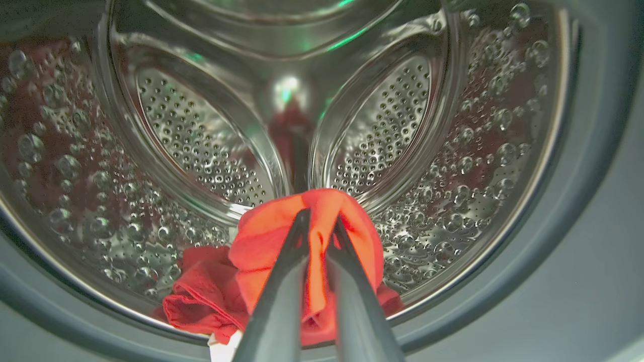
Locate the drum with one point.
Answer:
[201, 136]

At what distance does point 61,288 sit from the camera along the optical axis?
6.20 inches

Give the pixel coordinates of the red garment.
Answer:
[261, 241]
